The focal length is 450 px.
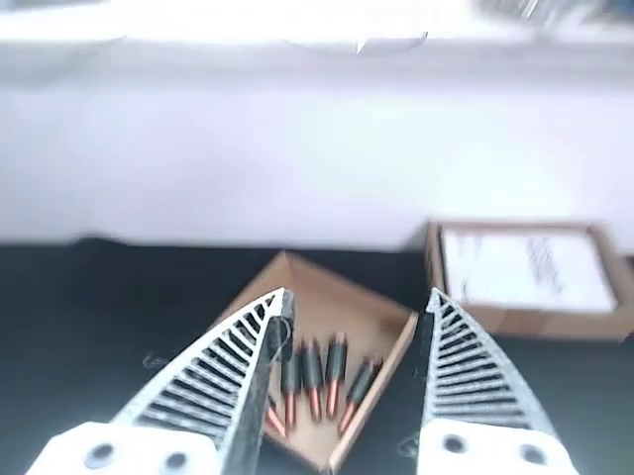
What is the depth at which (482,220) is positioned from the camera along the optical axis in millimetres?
509

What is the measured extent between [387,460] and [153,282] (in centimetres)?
32.3

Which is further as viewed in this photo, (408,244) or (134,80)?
(408,244)

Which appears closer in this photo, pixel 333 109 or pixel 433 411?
pixel 433 411

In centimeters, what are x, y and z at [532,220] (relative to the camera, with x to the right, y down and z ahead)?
(24.4, -1.4, 50.7)

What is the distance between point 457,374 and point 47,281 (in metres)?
0.57

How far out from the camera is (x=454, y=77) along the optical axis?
0.39m

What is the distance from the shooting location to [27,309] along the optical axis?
20.37 inches

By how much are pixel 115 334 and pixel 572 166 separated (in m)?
0.51

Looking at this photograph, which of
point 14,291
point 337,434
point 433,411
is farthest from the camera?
point 14,291

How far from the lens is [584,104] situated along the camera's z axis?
0.40 metres

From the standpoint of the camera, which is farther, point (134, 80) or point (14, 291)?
point (14, 291)

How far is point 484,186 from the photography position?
47.7 centimetres

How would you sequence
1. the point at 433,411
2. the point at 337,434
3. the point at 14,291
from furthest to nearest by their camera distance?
the point at 14,291 → the point at 337,434 → the point at 433,411

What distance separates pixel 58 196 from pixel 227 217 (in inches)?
7.55

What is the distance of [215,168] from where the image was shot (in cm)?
47.5

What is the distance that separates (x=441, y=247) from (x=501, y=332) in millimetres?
103

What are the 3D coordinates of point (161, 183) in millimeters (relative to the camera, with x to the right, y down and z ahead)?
(-167, -53, 494)

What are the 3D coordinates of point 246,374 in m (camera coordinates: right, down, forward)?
(-0.015, 0.031, 0.099)

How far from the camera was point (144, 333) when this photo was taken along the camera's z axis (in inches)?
19.08

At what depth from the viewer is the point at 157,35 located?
0.36m

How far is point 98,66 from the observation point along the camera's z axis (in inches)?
15.68

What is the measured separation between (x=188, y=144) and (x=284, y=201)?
118mm
